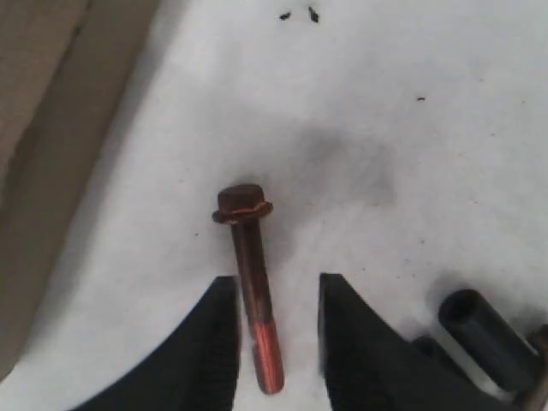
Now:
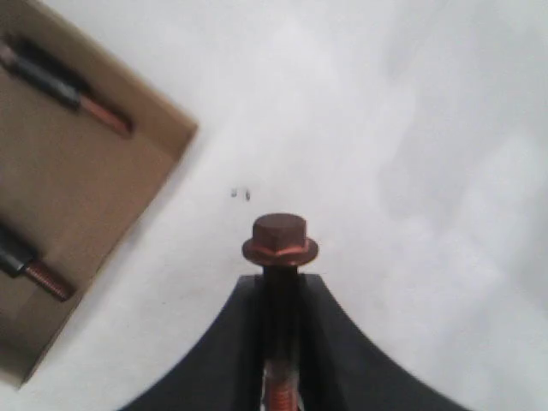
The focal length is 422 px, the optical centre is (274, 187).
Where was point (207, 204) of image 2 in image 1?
[233, 115]
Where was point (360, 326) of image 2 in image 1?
[510, 270]
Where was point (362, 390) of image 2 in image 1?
on the gripper
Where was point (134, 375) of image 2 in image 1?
hidden
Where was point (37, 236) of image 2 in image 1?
out of view
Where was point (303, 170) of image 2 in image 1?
[394, 27]
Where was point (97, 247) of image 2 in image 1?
[80, 205]
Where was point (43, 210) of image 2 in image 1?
out of view
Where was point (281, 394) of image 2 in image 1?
moved
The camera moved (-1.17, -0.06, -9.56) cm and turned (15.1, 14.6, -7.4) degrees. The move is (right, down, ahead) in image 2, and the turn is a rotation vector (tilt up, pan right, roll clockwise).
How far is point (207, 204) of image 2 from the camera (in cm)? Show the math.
Same point in image 1: (233, 115)
Lens distortion: small
Without the rotation = (233, 115) rotated by (-15.1, -14.6, 7.4) degrees = (123, 214)
Parallax in x = 123 − 207 = -84 px
Pixels from centre = 123 − 274 = -151 px
Depth = (focal length × move right − pixels from centre × move ahead) / parallax = (422 × (-1.17) − (-151) × (-9.56)) / (-84) = (-493.74 − 1443.56) / (-84) = -1937.3 / (-84) = 23.1 cm
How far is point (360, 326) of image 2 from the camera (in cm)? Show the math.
Same point in image 1: (510, 270)
Lens distortion: small
Without the rotation = (510, 270) rotated by (-15.1, -14.6, 7.4) degrees = (380, 404)
Parallax in y = 404 − 326 = 78 px
Pixels from centre = 404 − 187 = 217 px
Depth = (focal length × move down − pixels from centre × move ahead) / parallax = (422 × (-0.06) − 217 × (-9.56)) / 78 = (-25.32 − (-2074.52)) / 78 = 2049.2 / 78 = 26.3 cm
